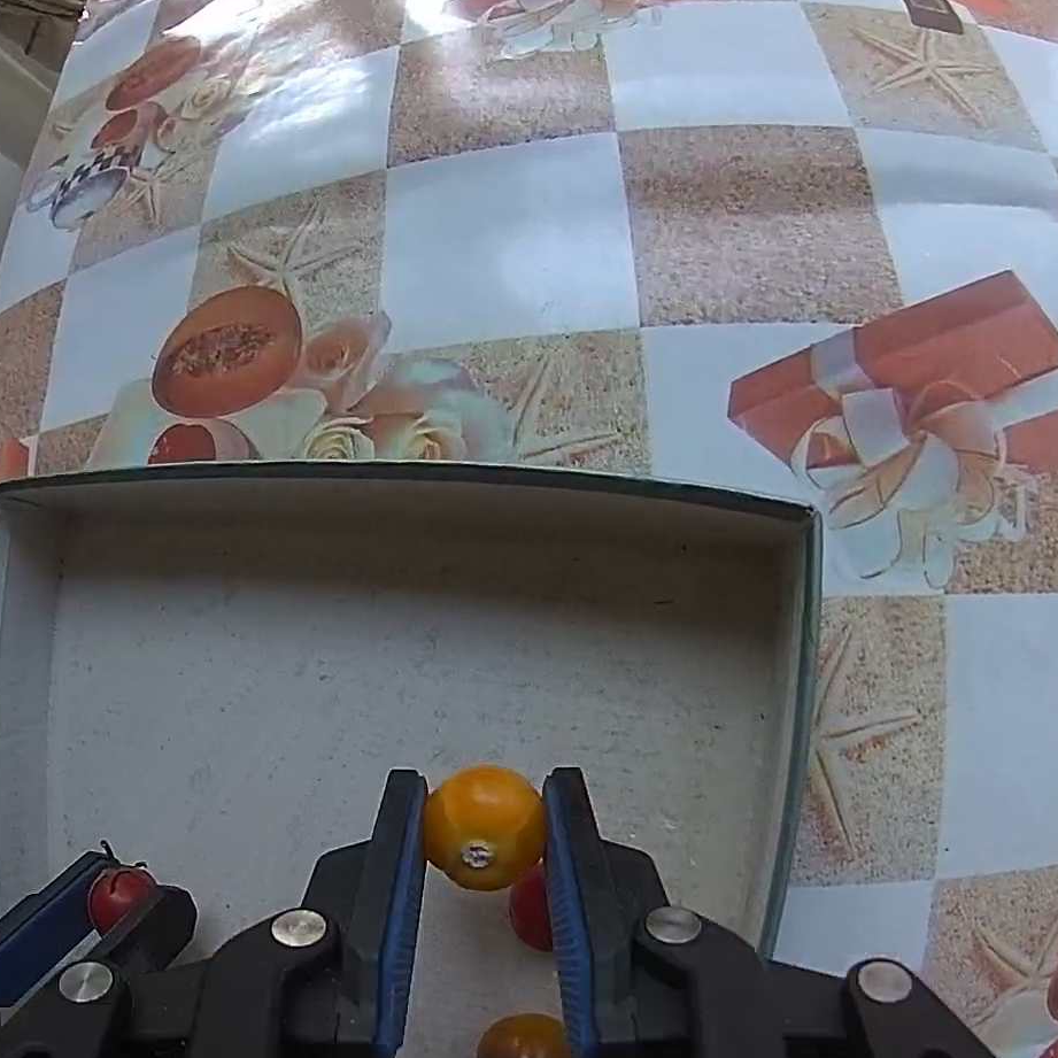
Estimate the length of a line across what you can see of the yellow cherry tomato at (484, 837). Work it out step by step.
True size ≈ 2.1 cm
Edges: (484, 764), (484, 892)
Apparent size = 892 - 764 = 128 px
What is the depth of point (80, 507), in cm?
17.9
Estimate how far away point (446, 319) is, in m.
0.166
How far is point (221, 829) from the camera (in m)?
0.171
